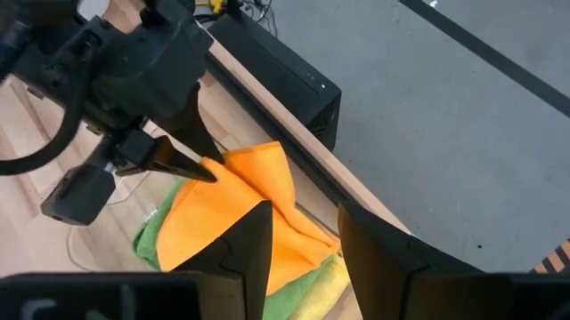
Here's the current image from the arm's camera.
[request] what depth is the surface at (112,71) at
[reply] The surface at (112,71) is at a depth of 17 cm.
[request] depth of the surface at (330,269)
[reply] Along the camera's viewing axis, the surface at (330,269) is 30 cm out.
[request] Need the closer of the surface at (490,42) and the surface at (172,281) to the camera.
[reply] The nearer to the camera, of the surface at (490,42) and the surface at (172,281), is the surface at (172,281).
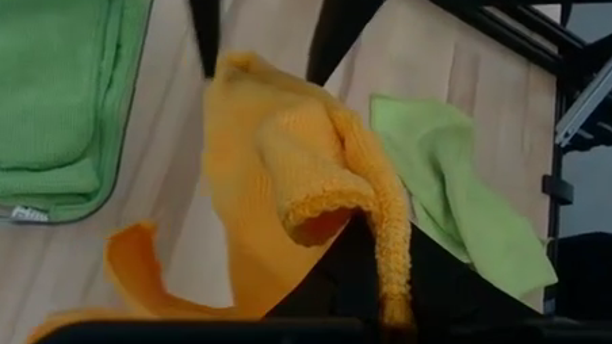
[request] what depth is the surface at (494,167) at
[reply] The surface at (494,167) is at a depth of 54 cm.
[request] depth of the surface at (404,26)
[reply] Along the camera's viewing axis, the surface at (404,26) is 53 cm out.
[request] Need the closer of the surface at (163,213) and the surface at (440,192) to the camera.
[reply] The nearer to the camera, of the surface at (163,213) and the surface at (440,192), is the surface at (163,213).
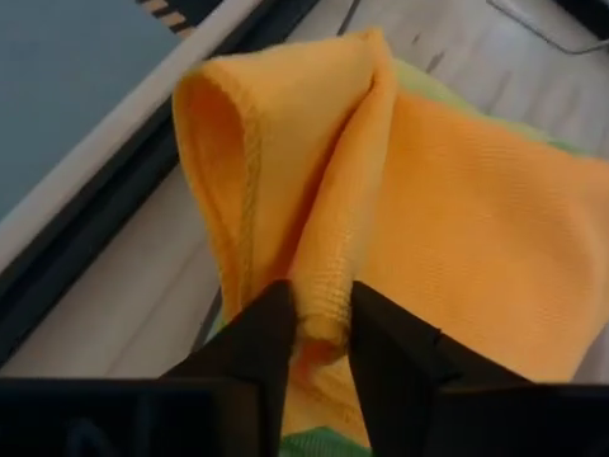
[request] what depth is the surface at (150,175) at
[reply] The surface at (150,175) is at a depth of 18 cm.
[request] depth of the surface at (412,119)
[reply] Along the camera's viewing axis, the surface at (412,119) is 17 cm out.
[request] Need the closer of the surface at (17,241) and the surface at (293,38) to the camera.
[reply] The nearer to the camera, of the surface at (17,241) and the surface at (293,38), is the surface at (17,241).
